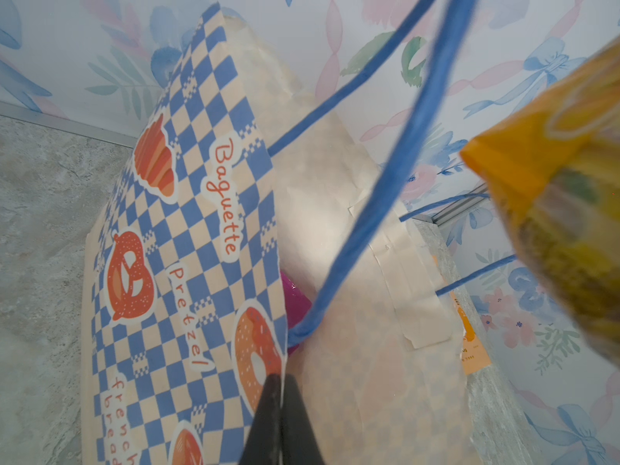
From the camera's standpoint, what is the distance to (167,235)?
147 millimetres

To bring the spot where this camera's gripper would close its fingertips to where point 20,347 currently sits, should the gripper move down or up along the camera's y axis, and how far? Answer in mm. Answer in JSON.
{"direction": "down", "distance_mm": 52}

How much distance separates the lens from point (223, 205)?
0.122 meters

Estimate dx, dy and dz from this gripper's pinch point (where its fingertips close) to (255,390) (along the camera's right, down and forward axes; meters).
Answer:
(-0.013, 0.007, 0.007)

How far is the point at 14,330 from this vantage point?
0.226m

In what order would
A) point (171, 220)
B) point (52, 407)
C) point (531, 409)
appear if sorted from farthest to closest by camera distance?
point (531, 409) → point (52, 407) → point (171, 220)

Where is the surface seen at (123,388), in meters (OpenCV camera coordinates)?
(-0.135, 0.105, 0.173)

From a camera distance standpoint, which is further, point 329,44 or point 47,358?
point 329,44

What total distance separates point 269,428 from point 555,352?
0.876 metres

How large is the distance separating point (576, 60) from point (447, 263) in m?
0.493

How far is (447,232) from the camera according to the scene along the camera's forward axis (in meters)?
0.917

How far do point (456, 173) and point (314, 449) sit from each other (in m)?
0.816

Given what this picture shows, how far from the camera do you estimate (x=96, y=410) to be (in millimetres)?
186

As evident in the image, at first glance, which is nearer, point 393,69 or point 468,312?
point 393,69

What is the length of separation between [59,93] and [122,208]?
325 mm

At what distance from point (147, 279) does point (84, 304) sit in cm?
13.1

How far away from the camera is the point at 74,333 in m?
0.250

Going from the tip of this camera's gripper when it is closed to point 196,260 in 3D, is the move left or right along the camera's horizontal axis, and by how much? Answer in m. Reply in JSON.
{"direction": "left", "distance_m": 0.052}

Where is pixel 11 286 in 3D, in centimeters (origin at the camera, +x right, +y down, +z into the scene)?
(-30.9, 5.2, 23.8)

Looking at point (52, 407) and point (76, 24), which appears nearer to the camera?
point (52, 407)

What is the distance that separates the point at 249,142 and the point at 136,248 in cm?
11.5

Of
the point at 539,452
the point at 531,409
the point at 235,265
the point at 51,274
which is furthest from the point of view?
the point at 531,409

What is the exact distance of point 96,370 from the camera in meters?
0.187

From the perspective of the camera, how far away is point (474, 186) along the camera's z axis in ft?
2.729

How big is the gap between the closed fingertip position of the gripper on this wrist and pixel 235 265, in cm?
5.0

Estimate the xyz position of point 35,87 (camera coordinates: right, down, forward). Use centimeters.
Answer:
(-38.0, -18.8, 32.7)

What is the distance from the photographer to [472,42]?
0.449 m
